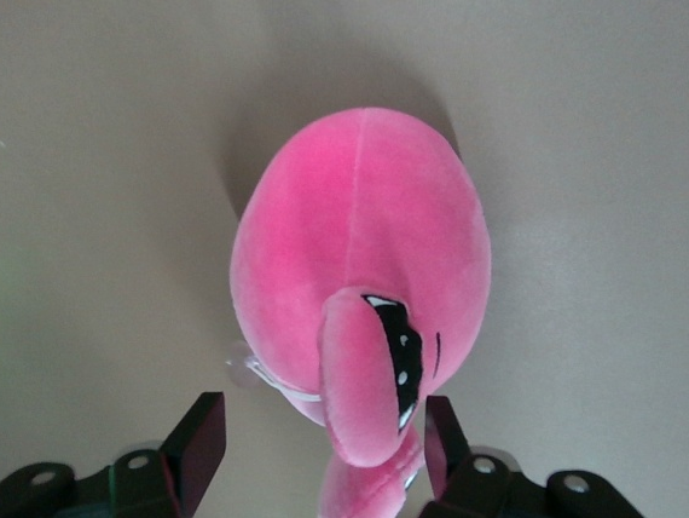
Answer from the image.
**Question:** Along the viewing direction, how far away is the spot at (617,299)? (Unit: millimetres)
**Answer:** 318 mm

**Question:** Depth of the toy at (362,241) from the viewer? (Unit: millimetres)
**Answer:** 194 mm

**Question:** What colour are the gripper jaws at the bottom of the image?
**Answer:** Black

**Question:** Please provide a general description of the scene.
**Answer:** A soft, rounded plush object with a black and white patterned area rests against a plain, pale surface. The two dark jaws of a gripper extend into view from the lower left and lower right. A soft shadow falls on the surface above the plush object.

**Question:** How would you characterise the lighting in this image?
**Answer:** Dim and uneven, with soft shadows

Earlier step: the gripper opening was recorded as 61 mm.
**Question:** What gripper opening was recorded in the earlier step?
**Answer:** 61 mm

